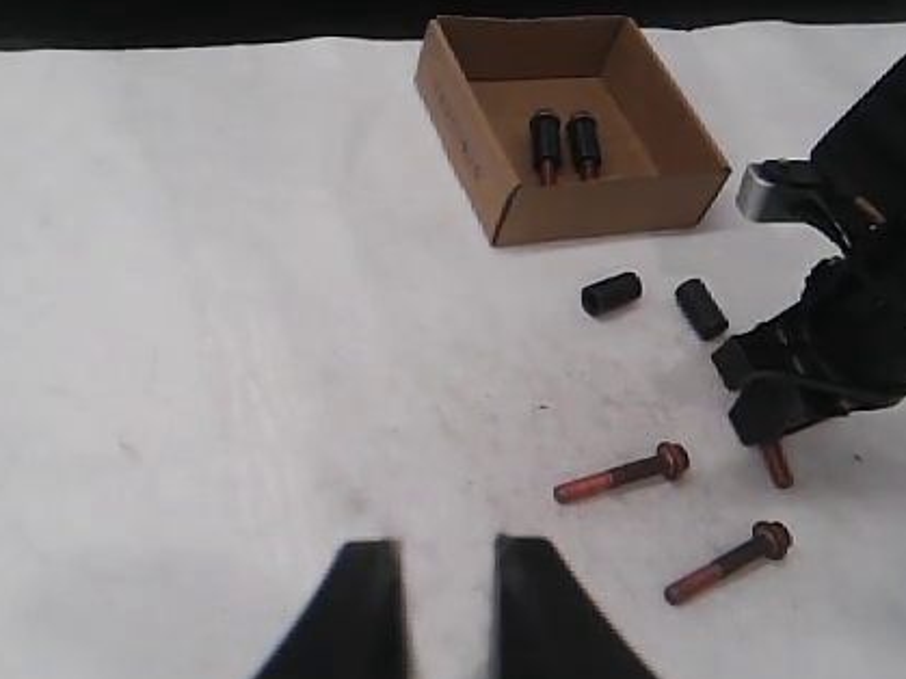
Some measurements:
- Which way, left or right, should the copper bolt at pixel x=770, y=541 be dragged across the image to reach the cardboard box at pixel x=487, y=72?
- Left
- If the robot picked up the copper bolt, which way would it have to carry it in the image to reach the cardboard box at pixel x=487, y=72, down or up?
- Up
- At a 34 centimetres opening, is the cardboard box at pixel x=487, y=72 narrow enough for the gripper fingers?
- Yes
